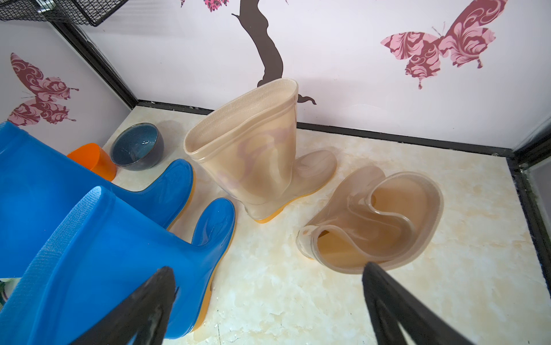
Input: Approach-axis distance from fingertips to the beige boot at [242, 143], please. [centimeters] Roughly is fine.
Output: 18
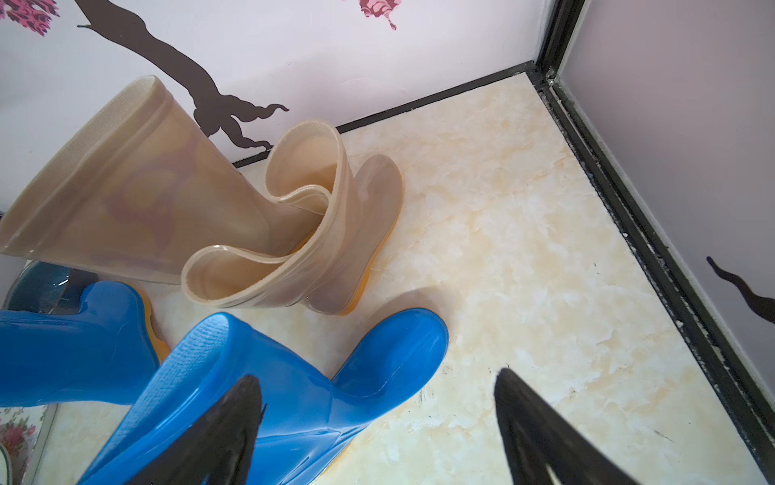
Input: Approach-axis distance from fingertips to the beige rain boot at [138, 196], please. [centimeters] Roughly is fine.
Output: 17
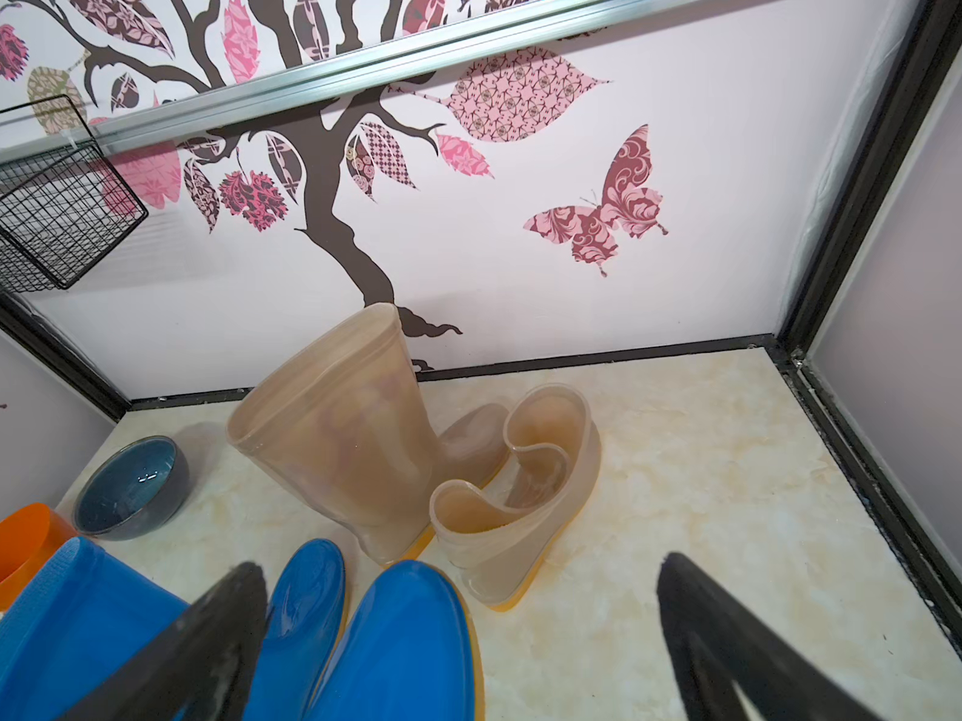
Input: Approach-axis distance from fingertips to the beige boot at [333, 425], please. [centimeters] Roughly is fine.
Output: 22
